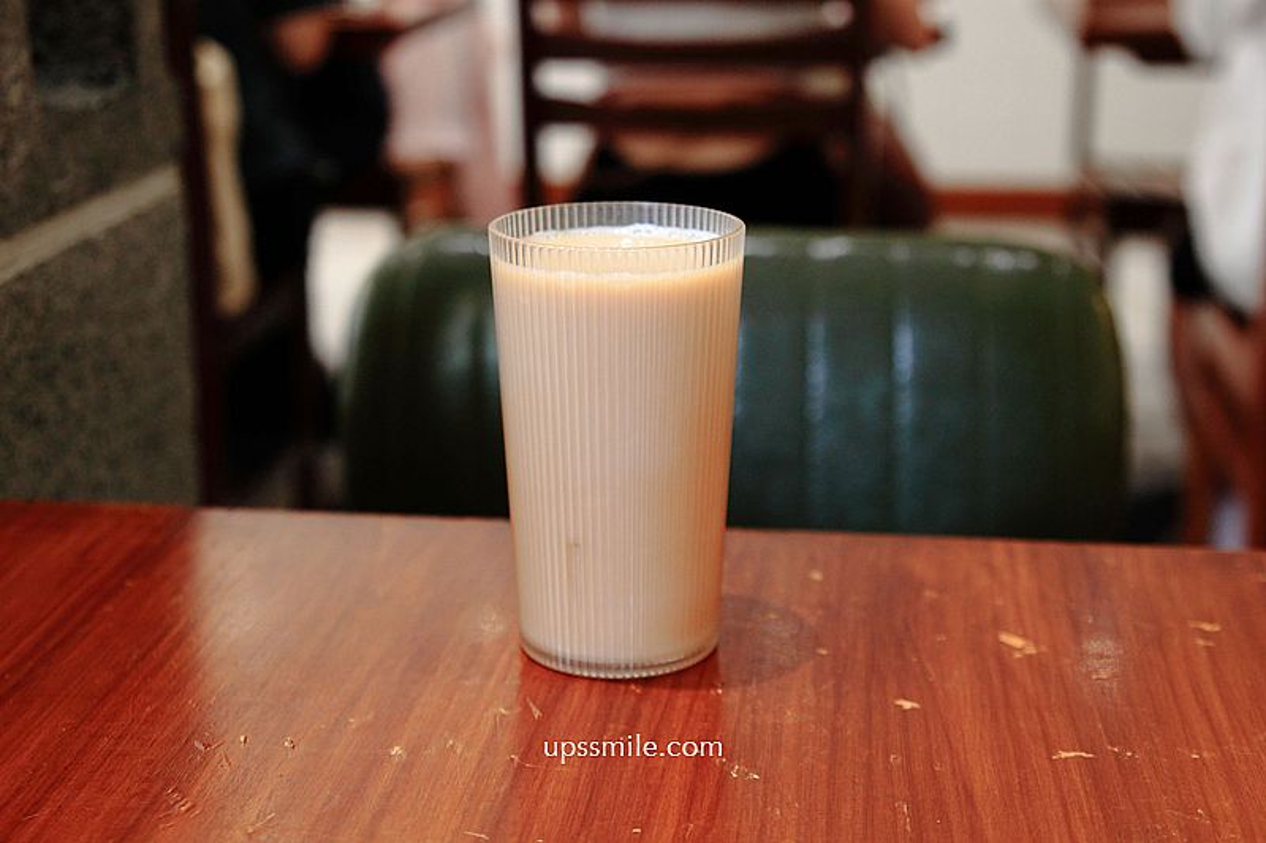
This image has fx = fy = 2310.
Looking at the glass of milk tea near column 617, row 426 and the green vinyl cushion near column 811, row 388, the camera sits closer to the glass of milk tea.
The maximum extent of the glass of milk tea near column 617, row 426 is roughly 0.16 metres.
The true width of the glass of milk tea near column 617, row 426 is 0.08 metres.
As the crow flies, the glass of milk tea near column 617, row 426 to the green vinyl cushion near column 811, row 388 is 0.35 metres.
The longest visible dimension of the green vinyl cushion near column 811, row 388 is 0.38 metres.
